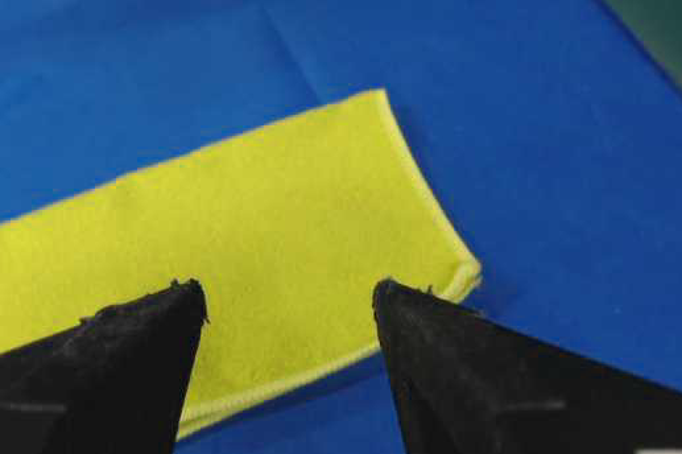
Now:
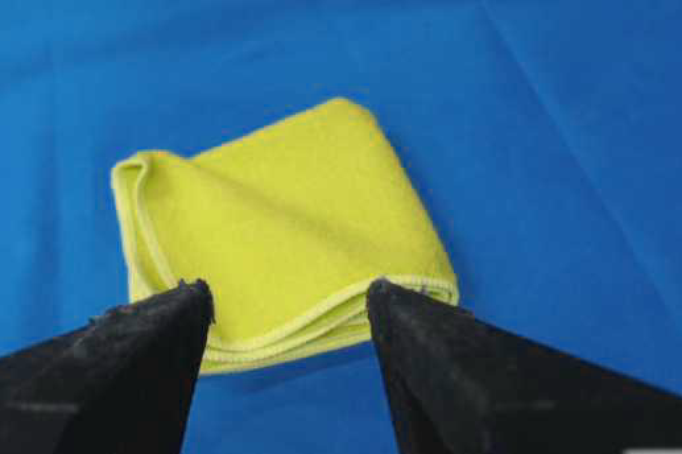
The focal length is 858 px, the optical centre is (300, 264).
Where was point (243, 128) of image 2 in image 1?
[11, 208]
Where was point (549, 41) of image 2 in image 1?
[336, 51]
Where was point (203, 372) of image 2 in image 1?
out of view
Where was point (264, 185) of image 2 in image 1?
[38, 296]
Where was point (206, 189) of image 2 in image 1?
out of view
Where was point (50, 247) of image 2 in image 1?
out of view
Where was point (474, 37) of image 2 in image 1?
[256, 55]
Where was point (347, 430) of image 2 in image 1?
out of view
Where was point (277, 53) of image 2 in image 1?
[41, 100]
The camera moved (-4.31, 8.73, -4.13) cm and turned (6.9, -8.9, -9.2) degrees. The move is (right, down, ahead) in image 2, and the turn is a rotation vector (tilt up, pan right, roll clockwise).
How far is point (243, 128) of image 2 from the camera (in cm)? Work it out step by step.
Same point in image 1: (11, 208)
Lens distortion: small
With the camera's turn undone = (11, 208) rotated by (-6.9, 8.9, 9.2) degrees = (157, 278)
Shift in y = 278 − 128 = 150 px
Pixels from centre = 278 − 264 = 14 px
Depth = (focal length × move down − pixels from centre × move ahead) / shift = (858 × 8.73 − 14 × (-4.13)) / 150 = (7490.34 − (-57.82)) / 150 = 7548.16 / 150 = 50.3 cm
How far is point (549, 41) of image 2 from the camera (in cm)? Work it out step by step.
Same point in image 1: (336, 51)
Lens distortion: small
With the camera's turn undone = (336, 51) rotated by (-6.9, 8.9, 9.2) degrees = (494, 174)
Shift in y = 174 − 41 = 133 px
Pixels from centre = 174 − 264 = -90 px
Depth = (focal length × move down − pixels from centre × move ahead) / shift = (858 × 8.73 − (-90) × (-4.13)) / 133 = (7490.34 − 371.7) / 133 = 7118.64 / 133 = 53.5 cm
